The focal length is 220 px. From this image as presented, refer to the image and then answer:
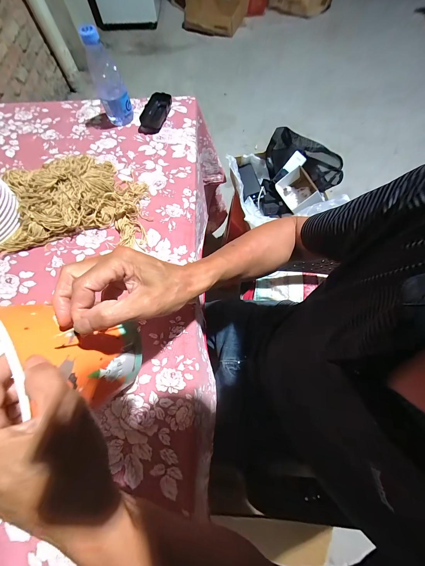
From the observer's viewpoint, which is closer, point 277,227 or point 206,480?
point 277,227

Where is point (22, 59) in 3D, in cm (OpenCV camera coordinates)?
(-124.3, -146.6, 145.4)

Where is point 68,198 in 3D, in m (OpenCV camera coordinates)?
(-0.274, -0.162, 0.424)

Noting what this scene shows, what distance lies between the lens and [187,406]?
0.335 metres

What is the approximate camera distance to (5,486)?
0.131 m

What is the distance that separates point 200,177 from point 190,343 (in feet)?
1.370

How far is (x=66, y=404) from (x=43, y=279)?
0.342 metres

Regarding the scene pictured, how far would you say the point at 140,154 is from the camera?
0.520m

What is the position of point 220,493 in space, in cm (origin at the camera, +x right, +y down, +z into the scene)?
(1.7, 44.3, 46.6)

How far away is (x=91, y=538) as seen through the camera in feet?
0.468

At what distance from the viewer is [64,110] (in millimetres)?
583

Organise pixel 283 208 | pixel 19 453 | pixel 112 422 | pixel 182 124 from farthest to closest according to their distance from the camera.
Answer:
1. pixel 283 208
2. pixel 182 124
3. pixel 112 422
4. pixel 19 453

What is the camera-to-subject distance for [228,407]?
521mm

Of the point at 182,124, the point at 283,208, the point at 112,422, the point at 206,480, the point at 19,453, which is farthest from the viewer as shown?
the point at 283,208

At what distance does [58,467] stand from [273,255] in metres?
0.327

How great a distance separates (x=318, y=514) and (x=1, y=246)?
0.753 meters

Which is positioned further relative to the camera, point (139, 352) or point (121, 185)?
point (121, 185)

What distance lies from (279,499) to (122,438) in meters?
0.323

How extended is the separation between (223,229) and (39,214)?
0.963m

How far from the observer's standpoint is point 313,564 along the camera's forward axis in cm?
48.4

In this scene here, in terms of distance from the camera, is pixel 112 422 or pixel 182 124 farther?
pixel 182 124

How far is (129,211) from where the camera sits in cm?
45.4

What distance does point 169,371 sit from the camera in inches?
13.86
